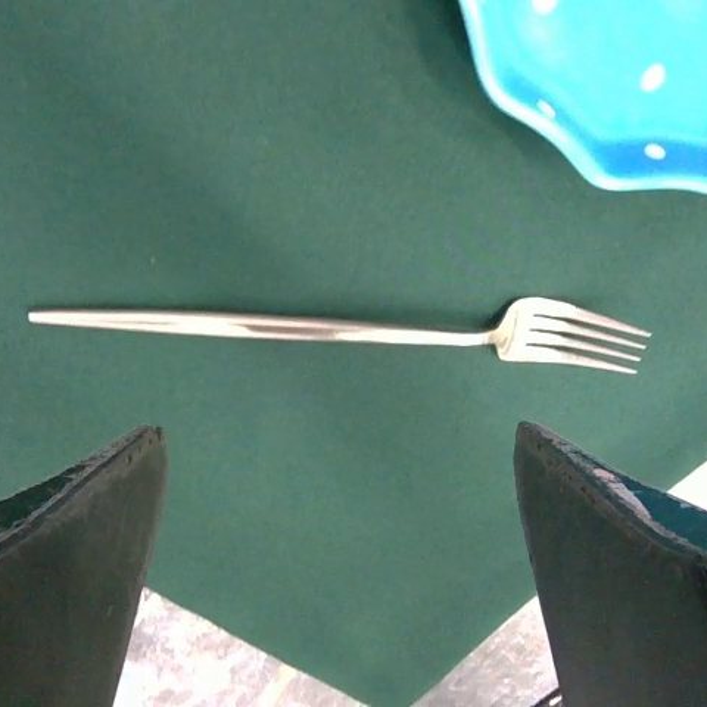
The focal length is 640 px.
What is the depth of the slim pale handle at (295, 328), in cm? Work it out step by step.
Real size ~ 16.5 cm
Edge pixels: (30, 313), (489, 340)
Size in pixels = sqrt((489 - 30)**2 + (340 - 313)**2) = 460 px
Depth = focal length * real size / size in pixels = 640 * 16.5 / 460 = 23.0 cm
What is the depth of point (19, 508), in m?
0.094
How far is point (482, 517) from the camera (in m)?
0.296
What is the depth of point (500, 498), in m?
0.293
